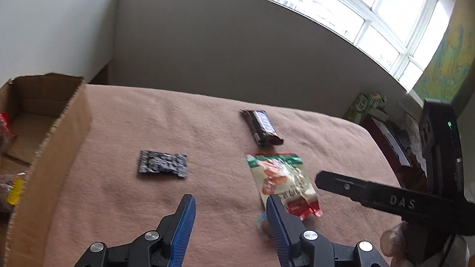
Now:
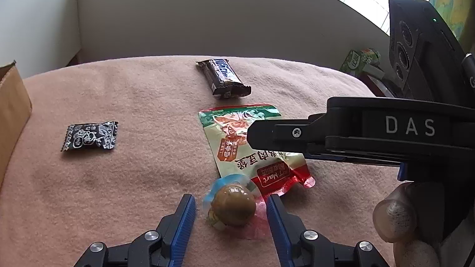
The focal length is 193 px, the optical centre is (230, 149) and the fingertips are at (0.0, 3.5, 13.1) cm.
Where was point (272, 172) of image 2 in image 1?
[296, 205]
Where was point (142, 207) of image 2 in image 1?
[210, 222]
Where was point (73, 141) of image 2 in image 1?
[150, 166]
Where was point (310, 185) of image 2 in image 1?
[319, 215]
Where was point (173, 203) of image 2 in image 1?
[232, 220]
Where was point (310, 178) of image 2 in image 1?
[319, 210]
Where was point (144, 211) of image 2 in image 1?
[211, 225]
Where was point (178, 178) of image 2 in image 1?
[235, 204]
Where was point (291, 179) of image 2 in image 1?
[308, 210]
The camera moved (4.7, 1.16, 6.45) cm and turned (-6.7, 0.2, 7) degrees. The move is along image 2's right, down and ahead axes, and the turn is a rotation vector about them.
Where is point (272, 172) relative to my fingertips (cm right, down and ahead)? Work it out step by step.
In image 1: (296, 205)
Lens distortion: too large to triangulate
Estimated depth: about 13.9 cm
Right of the camera = (x - centre x) * depth / focal length = (272 - 230) * 13.9 / 193 = 3.0 cm
Down from the camera = (y - centre y) * depth / focal length = (172 - 149) * 13.9 / 193 = 1.7 cm
Offset = (right, down, depth) - fingertips = (3.0, 1.7, 13.9) - (0.0, 3.5, 13.1) = (3.0, -1.8, 0.8) cm
Is that point where the fingertips would close? maybe
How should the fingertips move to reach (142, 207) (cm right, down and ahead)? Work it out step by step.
In image 1: (210, 222)
Lens distortion: too large to triangulate
Estimated depth: about 11.4 cm
Right of the camera: about -5.9 cm
Down from the camera: about 3.8 cm
Offset = (right, down, depth) - fingertips = (-5.9, 3.8, 11.4) - (0.0, 3.5, 13.1) = (-5.9, 0.3, -1.7) cm
Is that point where the fingertips would close? no
